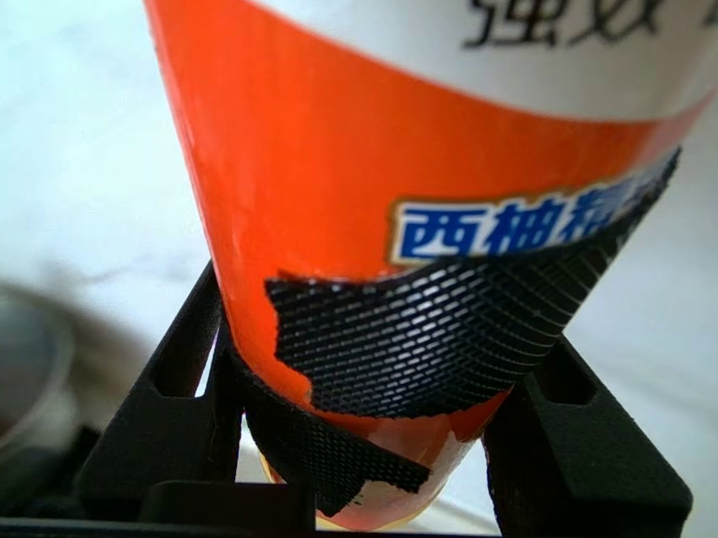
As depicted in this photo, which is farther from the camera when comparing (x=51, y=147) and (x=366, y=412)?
(x=51, y=147)

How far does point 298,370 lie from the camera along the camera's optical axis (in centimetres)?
7.2

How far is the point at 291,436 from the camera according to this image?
8.5 centimetres

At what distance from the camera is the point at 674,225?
0.297 m

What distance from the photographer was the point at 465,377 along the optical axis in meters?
0.072

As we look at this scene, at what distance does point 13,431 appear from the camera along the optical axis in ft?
1.491

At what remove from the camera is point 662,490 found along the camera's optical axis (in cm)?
7.6

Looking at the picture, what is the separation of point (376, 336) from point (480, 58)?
0.035 meters

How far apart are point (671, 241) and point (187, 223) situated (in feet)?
1.144

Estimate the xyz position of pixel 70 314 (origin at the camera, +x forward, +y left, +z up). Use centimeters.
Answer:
(57.2, 34.4, -5.5)

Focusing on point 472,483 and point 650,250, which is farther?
point 472,483

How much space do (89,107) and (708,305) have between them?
0.456 m

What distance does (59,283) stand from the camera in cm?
54.8

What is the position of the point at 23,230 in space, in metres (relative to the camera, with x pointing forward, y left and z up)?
(0.516, 0.365, 0.042)

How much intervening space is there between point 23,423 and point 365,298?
21.31 inches

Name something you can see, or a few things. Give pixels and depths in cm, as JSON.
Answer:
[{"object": "orange-labelled bottle", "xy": [416, 142], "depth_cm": 4.6}]

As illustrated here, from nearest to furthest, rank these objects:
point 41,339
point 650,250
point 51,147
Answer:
point 650,250 < point 51,147 < point 41,339

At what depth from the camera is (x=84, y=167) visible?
0.430 metres
